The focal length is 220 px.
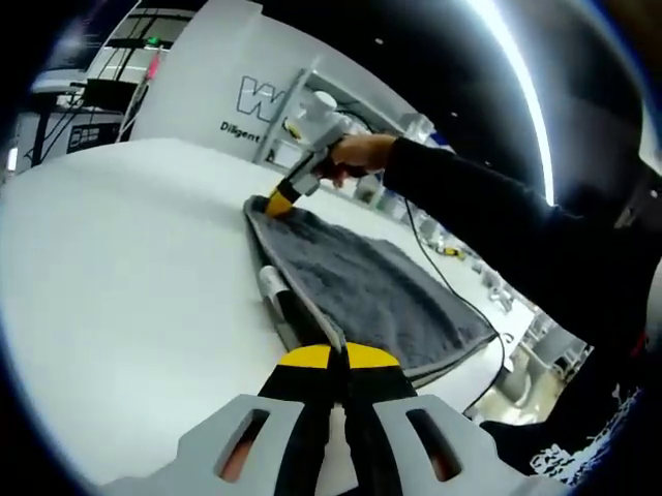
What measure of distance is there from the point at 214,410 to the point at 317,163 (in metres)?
0.297

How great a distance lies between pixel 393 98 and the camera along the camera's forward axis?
278.5cm

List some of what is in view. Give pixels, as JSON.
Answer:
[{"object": "white table", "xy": [124, 269]}, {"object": "grey towel", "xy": [362, 288]}]

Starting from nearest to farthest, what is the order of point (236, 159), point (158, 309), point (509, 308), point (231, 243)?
point (158, 309) < point (231, 243) < point (509, 308) < point (236, 159)

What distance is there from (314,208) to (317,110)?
0.354 metres

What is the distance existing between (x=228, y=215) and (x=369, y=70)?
10.976 feet

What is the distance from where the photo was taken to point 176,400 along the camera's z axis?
0.185 feet

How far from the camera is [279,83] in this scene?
2.084 m

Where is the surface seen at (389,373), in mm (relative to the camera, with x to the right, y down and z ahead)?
(23, 52, 78)

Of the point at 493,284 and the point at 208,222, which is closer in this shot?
the point at 208,222

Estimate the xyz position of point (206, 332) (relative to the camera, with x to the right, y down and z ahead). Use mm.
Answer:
(-72, 48, 101)

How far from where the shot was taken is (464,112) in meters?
2.388

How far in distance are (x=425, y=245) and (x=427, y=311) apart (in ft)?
3.448

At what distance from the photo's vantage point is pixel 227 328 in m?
0.113

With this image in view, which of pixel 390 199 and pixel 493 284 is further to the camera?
pixel 390 199

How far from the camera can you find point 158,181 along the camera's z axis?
247 millimetres

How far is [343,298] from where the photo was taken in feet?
0.624

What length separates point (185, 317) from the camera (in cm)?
10.1
